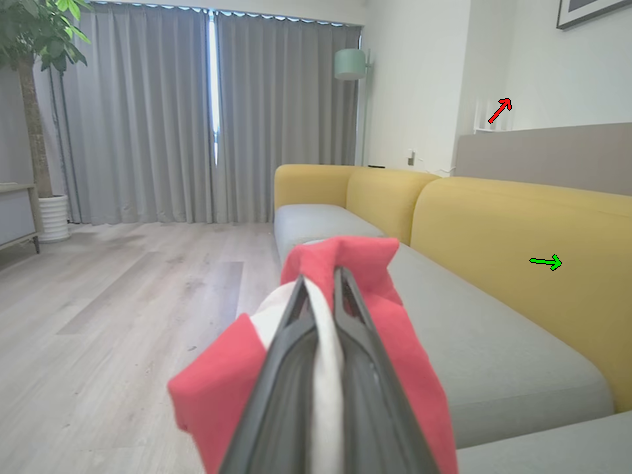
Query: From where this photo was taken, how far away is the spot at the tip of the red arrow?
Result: about 172 cm
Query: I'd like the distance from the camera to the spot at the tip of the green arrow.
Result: about 80 cm
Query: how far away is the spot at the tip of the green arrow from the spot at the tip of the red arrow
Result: about 129 cm
